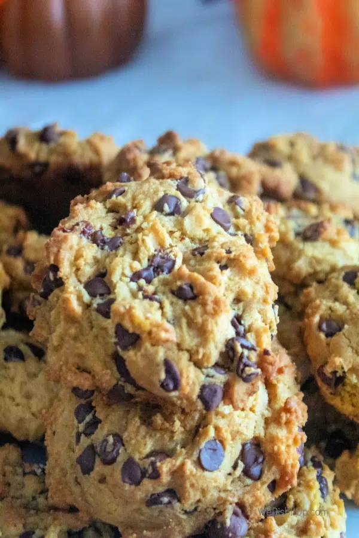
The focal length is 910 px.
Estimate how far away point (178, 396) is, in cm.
22.3
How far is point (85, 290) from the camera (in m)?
0.232
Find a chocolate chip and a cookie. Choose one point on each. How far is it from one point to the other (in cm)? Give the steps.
Chocolate chip: at (252, 460), depth ≈ 23.8 cm
Cookie: at (158, 289), depth ≈ 23.1 cm
Difference across the image ≈ 5.1 cm
Depth difference = 23.8 - 23.1 = 0.7 cm
Total distance = √(difference across the image² + depth difference²) = √(5.1² + 0.7²) = 5.1 cm
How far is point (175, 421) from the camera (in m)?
0.232
